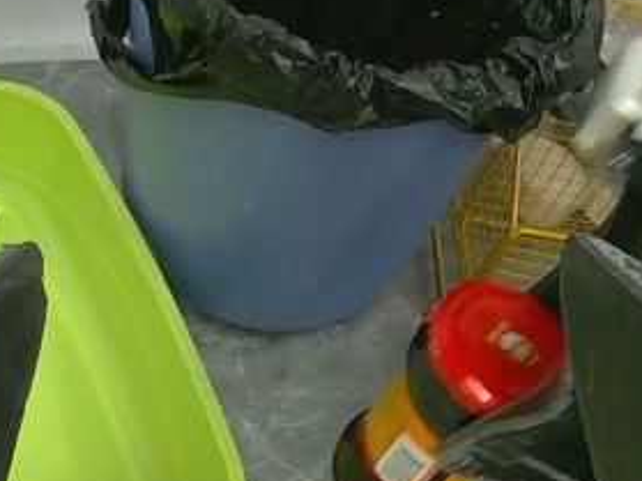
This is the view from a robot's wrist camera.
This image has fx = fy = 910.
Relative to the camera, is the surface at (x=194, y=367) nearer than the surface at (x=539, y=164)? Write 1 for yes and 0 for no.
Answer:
1
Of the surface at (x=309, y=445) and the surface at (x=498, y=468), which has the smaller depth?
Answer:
the surface at (x=498, y=468)
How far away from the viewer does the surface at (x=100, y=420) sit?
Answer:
around 54.7 centimetres
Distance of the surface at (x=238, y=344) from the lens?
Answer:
around 60.4 centimetres
